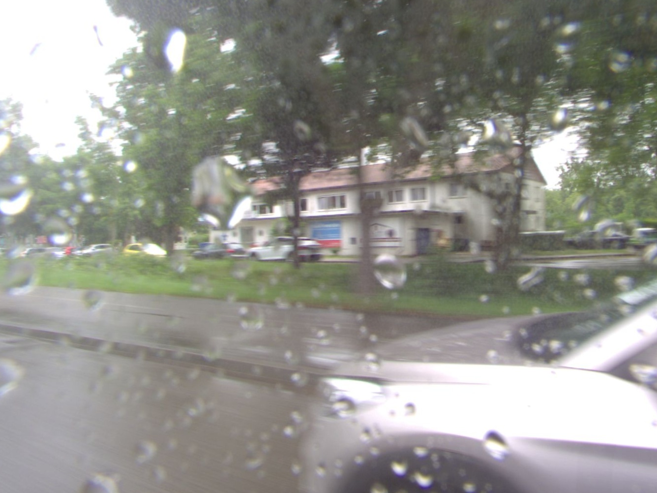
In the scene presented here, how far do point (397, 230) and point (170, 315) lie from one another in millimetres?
25728

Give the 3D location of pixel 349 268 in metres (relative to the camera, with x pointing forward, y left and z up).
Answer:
(19.68, -0.89, -0.88)

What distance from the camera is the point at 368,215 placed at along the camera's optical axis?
10058mm

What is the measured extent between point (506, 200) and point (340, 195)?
1314 inches

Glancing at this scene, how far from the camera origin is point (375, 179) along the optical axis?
4508 centimetres

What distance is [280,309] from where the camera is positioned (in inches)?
394

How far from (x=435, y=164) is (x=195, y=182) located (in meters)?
15.3

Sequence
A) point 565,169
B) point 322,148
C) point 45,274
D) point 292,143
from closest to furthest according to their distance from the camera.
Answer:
1. point 322,148
2. point 292,143
3. point 45,274
4. point 565,169

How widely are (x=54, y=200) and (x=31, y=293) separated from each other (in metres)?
21.8

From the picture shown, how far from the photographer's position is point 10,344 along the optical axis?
841cm

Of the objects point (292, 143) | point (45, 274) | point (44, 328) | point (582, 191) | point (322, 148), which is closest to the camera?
point (44, 328)

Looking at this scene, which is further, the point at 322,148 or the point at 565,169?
the point at 565,169

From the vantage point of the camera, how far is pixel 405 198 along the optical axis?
1705 inches

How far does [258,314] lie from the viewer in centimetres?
952

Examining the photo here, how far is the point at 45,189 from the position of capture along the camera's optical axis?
33431 millimetres

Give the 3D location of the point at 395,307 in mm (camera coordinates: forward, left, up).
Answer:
(9291, -1316, -1140)

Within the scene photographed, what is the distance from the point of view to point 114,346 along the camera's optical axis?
789cm

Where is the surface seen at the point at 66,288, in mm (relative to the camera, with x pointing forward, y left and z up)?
(15829, 8014, -1257)

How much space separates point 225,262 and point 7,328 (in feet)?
49.7

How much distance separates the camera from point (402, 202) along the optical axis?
43546 mm

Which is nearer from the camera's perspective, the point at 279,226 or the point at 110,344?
the point at 110,344

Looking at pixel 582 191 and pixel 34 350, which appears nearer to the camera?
pixel 34 350

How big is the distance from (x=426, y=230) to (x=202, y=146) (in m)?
24.8
